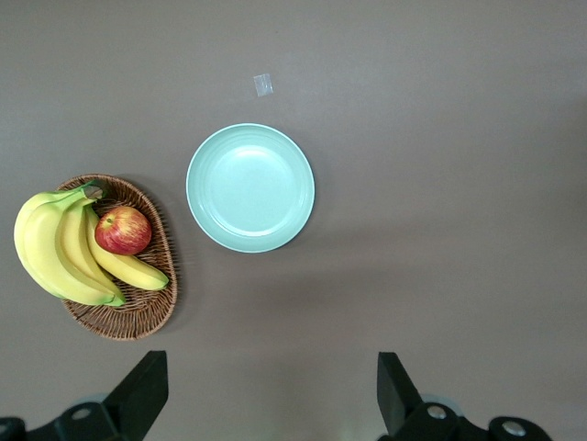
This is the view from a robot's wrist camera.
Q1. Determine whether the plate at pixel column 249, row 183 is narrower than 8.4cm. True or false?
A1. false

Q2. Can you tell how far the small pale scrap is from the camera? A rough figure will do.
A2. 54cm

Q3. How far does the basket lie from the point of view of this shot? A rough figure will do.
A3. 61cm

